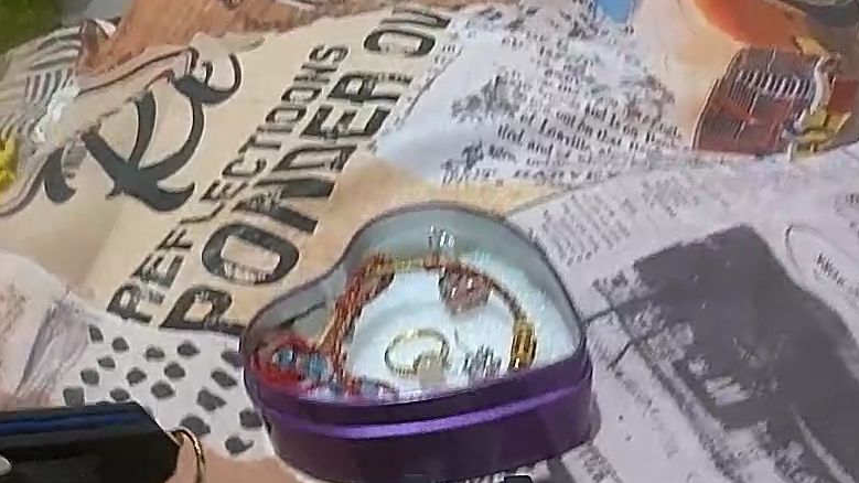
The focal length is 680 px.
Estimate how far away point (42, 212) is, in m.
0.292
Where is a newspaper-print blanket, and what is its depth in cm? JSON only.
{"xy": [839, 461], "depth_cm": 17.2}
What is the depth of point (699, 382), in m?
0.203
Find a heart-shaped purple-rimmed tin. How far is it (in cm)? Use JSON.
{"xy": [508, 421], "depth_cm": 17.9}
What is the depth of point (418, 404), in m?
0.172
